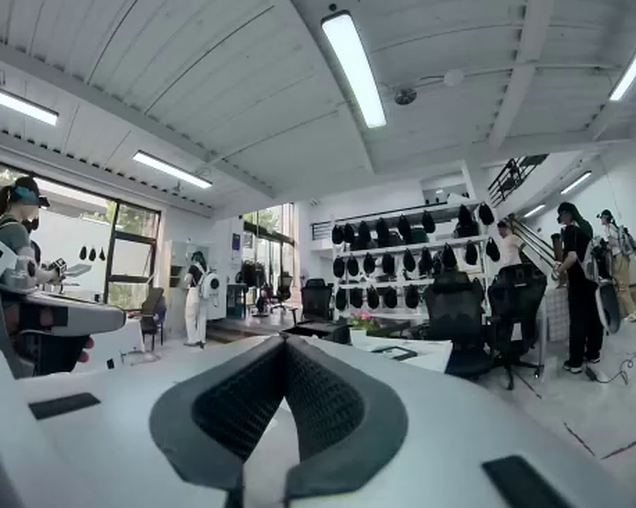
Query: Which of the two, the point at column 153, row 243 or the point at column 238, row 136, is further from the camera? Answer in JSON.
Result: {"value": "point at column 153, row 243"}
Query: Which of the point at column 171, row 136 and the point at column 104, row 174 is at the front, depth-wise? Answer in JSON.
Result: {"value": "point at column 171, row 136"}
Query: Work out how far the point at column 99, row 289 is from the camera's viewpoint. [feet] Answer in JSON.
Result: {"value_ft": 8.3}
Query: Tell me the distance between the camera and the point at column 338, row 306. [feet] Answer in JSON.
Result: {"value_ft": 8.8}
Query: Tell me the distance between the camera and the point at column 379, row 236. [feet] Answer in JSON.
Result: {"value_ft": 8.6}
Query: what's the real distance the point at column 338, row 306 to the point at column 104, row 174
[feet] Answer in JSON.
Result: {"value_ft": 14.2}
